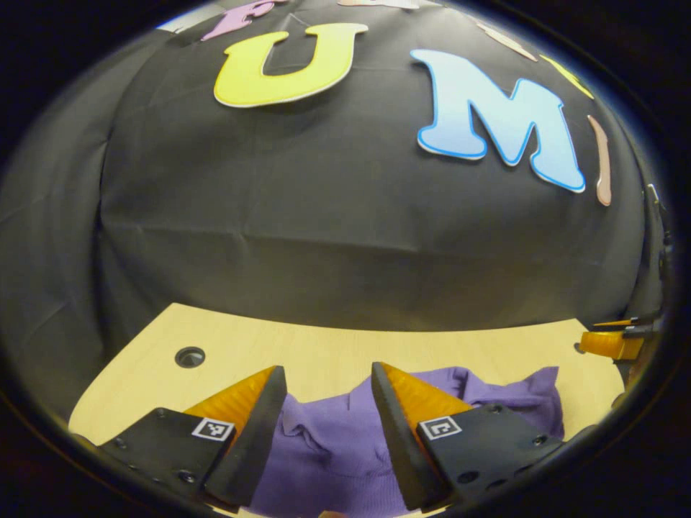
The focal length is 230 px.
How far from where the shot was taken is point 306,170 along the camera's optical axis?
0.370 meters

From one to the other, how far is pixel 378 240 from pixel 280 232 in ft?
0.592

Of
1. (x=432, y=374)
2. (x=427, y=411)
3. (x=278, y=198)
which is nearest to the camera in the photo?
(x=427, y=411)

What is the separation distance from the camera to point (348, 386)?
0.997 ft

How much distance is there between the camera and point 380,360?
365mm

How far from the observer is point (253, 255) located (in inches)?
17.11

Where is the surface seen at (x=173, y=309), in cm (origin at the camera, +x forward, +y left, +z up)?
(41.9, 40.0, -13.4)

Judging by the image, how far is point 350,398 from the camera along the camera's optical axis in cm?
27.3

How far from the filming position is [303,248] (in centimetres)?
41.6

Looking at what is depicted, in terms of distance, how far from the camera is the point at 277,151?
366mm

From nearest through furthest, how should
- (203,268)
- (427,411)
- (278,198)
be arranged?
(427,411) < (278,198) < (203,268)

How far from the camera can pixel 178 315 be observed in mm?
405

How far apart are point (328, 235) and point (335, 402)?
309 mm

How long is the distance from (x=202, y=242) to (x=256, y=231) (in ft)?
0.493

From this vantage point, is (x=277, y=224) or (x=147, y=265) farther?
(x=147, y=265)

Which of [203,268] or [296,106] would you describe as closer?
[296,106]

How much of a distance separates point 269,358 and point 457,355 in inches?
13.70

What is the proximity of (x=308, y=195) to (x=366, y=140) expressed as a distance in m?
0.148

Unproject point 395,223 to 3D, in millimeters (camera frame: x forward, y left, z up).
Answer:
(382, -86, 69)

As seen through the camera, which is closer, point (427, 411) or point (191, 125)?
point (427, 411)

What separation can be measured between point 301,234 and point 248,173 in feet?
0.574

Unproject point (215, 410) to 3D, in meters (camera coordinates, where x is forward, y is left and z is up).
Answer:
(0.070, 0.057, -0.078)

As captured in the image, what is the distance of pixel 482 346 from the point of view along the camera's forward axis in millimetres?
392
